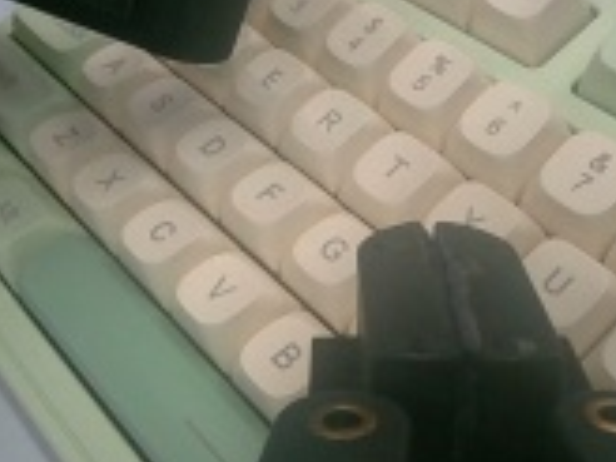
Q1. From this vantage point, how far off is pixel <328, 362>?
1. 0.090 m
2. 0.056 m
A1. 1

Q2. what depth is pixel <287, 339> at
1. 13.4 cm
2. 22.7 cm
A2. 1

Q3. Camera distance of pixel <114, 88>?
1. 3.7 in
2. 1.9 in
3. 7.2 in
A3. 3

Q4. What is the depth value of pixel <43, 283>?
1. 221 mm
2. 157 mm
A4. 2

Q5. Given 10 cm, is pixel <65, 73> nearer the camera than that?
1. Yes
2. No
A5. 2

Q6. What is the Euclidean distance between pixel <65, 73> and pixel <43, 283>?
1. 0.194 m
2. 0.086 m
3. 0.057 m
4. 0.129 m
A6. 3

